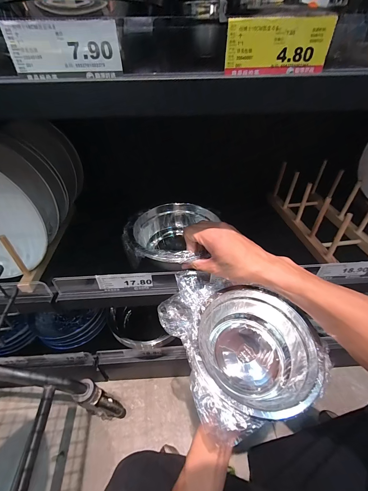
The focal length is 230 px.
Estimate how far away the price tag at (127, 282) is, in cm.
39.5
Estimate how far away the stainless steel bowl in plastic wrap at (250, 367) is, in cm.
34.9
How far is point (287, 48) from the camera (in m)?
0.200
